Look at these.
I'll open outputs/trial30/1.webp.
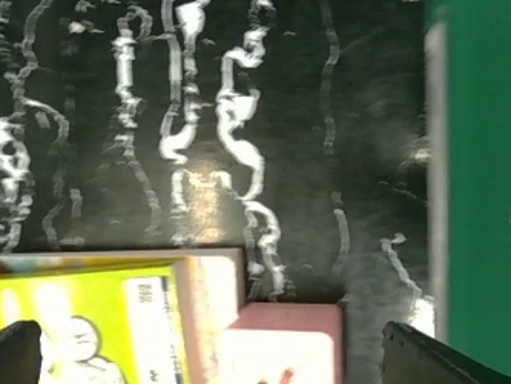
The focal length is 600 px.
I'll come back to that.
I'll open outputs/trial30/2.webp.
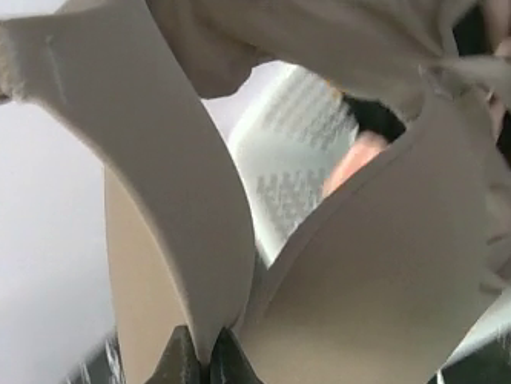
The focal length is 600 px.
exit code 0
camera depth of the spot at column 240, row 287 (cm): 13.5
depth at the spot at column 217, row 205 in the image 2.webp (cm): 13.8
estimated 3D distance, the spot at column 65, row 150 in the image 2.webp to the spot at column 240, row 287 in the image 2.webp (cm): 39.3
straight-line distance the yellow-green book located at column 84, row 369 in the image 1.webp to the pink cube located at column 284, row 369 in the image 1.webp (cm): 13.2
